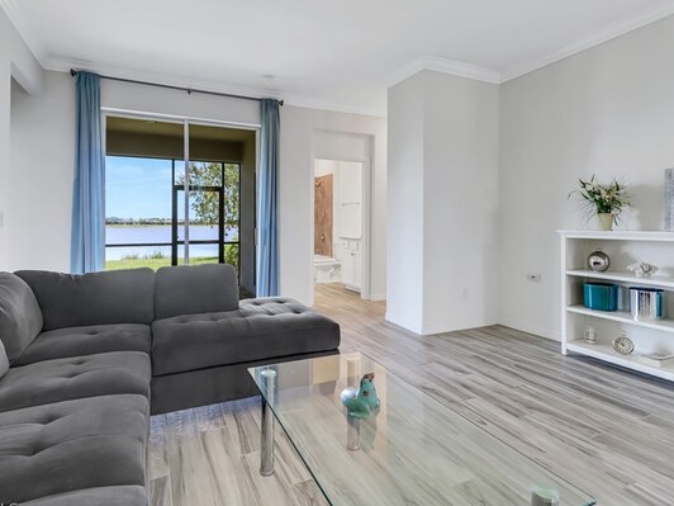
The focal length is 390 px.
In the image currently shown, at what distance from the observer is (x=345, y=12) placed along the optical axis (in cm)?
306

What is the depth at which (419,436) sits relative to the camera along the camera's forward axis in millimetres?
1447

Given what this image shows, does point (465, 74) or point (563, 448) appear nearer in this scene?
point (563, 448)

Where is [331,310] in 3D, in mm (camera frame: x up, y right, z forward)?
(-782, -81, 5306)

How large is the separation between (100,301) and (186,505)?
4.88 ft

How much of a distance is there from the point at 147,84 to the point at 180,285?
279cm

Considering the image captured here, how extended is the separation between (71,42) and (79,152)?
40.2 inches

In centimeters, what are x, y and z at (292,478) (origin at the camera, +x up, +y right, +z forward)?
(-102, -20, 176)

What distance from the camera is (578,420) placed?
2.26m

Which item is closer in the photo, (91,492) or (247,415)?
(91,492)

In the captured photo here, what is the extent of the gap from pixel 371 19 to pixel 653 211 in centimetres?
273

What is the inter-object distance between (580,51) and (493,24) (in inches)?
38.2

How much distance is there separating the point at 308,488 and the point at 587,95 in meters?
3.89

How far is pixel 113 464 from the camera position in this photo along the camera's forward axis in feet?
3.44

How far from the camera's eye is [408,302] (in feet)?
14.0

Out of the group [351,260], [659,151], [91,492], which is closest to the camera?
[91,492]

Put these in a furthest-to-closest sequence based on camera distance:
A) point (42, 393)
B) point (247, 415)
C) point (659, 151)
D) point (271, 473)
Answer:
point (659, 151)
point (247, 415)
point (271, 473)
point (42, 393)

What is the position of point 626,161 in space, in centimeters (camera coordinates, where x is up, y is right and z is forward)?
(77, 243, 325)

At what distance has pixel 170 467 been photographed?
1.82 metres

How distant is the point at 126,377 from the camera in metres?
1.65

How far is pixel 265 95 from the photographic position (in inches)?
191

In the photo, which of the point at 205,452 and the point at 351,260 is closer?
the point at 205,452

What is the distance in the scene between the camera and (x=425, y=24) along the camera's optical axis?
128 inches
